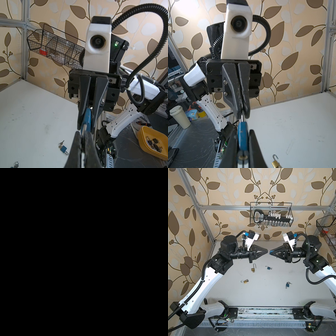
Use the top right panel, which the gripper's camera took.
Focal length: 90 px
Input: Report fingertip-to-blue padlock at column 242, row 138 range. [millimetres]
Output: 18 millimetres.
